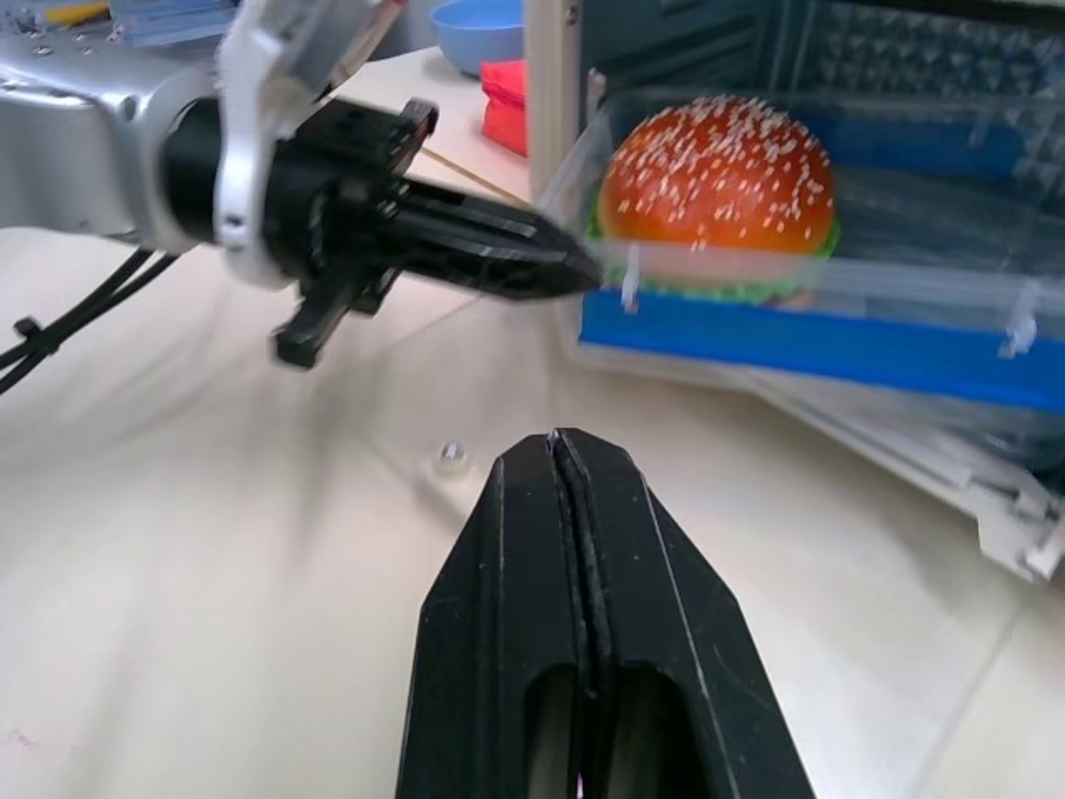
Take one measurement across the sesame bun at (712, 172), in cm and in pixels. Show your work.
Physical size ≈ 8.4 cm
Edges: (610, 168), (831, 178)
Size in pixels = √((831 - 610)² + (178 - 168)²) = 221 px
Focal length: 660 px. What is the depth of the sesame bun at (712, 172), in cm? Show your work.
Depth = focal length × physical size / size in pixels = 660 × 8.4 / 221 = 25.1 cm
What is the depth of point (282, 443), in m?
0.292
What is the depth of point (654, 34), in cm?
29.3
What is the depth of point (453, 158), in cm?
49.6
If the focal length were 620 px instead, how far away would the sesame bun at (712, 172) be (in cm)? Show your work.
Depth = focal length × physical size / size in pixels = 620 × 8.4 / 221 = 23.6 cm
